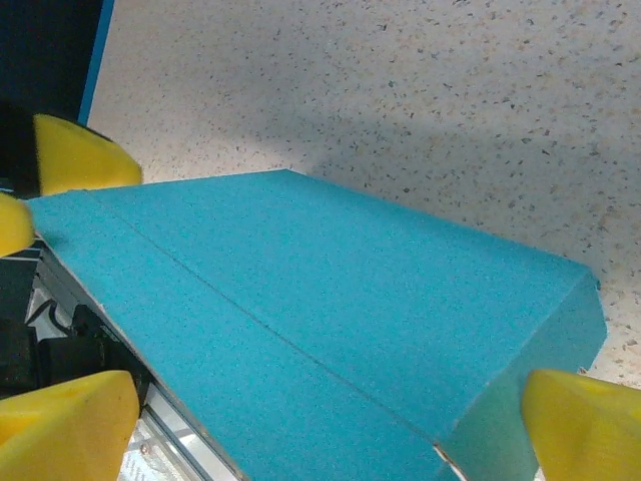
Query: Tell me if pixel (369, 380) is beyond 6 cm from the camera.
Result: Yep.
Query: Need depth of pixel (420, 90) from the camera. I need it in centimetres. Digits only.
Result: 24.7
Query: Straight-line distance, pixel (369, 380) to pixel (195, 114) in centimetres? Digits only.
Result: 38.5
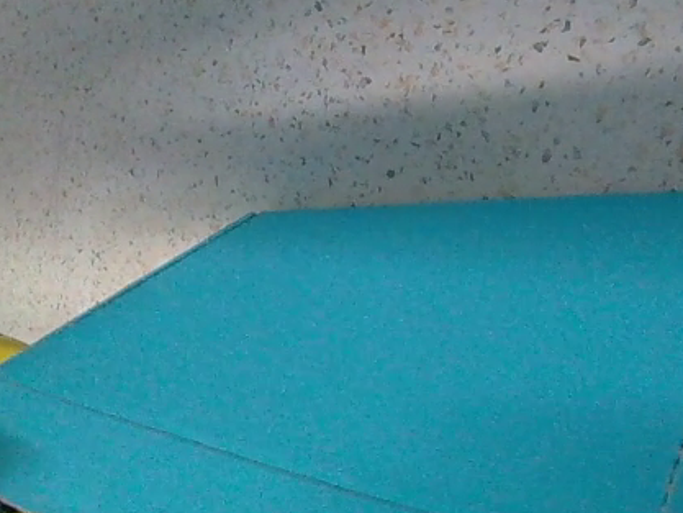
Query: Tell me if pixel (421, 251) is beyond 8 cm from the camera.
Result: Yep.
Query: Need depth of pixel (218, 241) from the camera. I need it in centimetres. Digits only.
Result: 27.0
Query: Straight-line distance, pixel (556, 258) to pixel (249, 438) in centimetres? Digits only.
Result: 9.0
